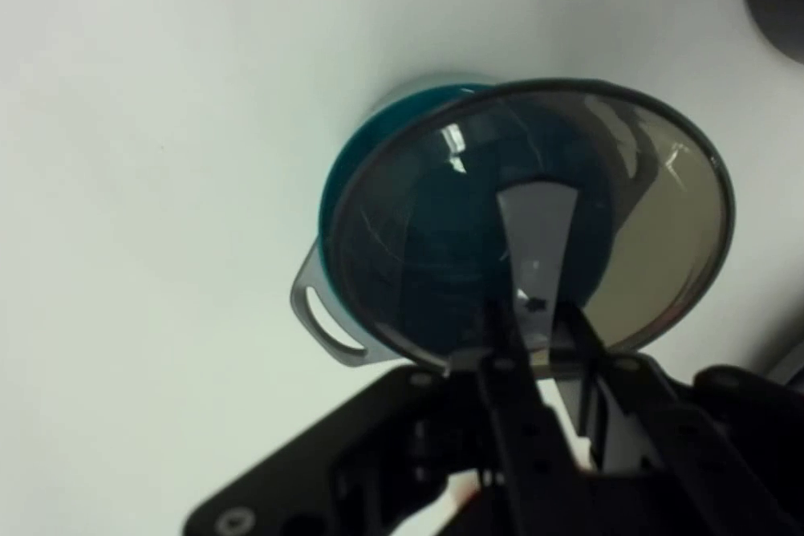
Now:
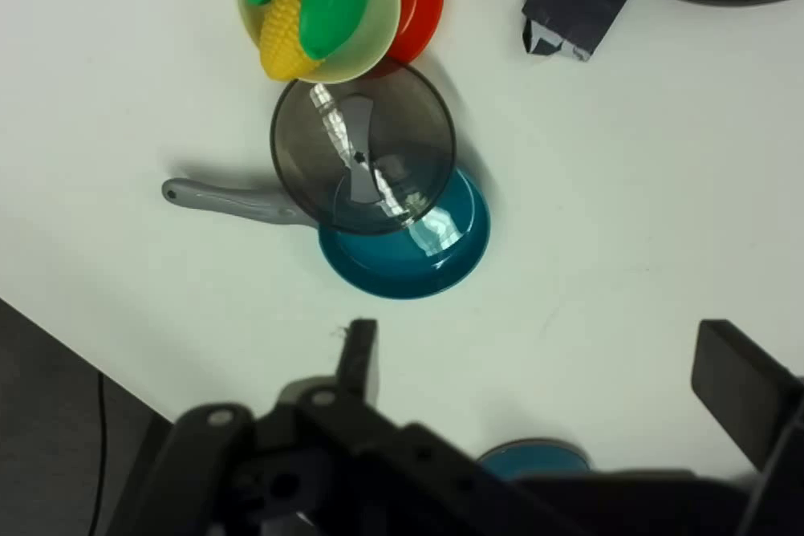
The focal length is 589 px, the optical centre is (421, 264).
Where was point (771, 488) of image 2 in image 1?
on the gripper
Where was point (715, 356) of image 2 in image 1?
on the gripper
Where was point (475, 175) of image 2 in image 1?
out of view
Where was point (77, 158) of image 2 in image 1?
out of view
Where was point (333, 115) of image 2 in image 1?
out of view
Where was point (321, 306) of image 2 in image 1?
out of view
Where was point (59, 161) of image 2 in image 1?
out of view
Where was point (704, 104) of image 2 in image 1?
out of view
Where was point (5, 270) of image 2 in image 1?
out of view
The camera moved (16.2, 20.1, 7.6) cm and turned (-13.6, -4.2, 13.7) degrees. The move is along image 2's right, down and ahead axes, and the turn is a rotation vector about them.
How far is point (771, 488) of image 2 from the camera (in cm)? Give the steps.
Same point in image 1: it moves with the camera, so can't triangulate
Depth by eye ≈ 8.3 cm
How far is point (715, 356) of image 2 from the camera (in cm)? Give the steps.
Same point in image 1: it moves with the camera, so can't triangulate
Depth by eye ≈ 14.7 cm
